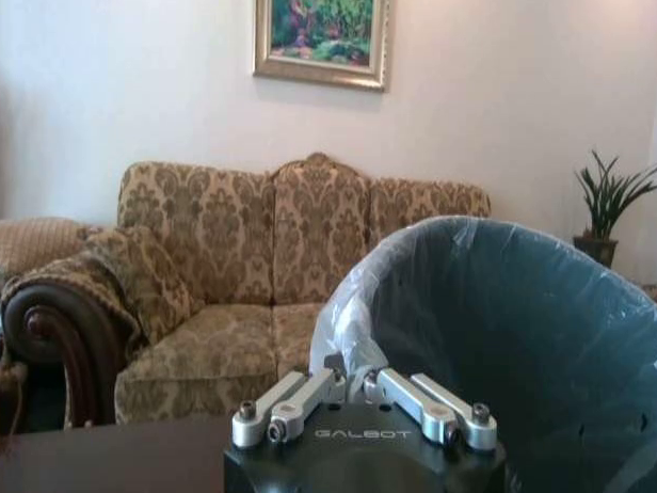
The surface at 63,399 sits 122.1 centimeters from the camera.
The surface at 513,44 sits 234.5 centimeters from the camera.
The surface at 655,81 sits 261.1 centimeters from the camera.
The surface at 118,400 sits 116.6 centimeters from the camera.
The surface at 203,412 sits 120.5 centimeters from the camera.
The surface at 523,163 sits 245.2 centimeters from the camera.
